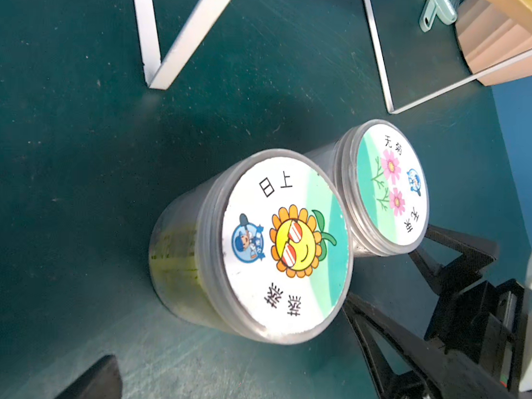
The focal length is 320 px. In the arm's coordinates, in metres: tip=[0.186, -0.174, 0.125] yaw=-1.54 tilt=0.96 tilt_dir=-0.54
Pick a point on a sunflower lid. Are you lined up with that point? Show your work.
Sunflower lid: pixel (283, 225)
Where the gripper would land, going straight down: (202, 328)
Offset right in the picture ≈ 0.022 m
Offset up in the picture ≈ 0.039 m
Picture right, in the arm's axes = (cos(yaw), sin(yaw)) = (cos(-1.54), sin(-1.54)) = (0.031, -1.000)
Picture up, in the arm's axes = (-sin(yaw), cos(yaw)) = (1.000, 0.031)
Move = offset right * picture right + offset up * picture up = 0.022 * (0.031, -1.000) + 0.039 * (1.000, 0.031) = (0.040, -0.021) m
Goal = tip + move = (0.186, -0.174) + (0.040, -0.021) = (0.226, -0.195) m
Distance to move = sqrt(0.040^2 + (-0.021)^2) = 0.045 m
Lined up (within 0.02 m)? 0.045 >= 0.02, so no
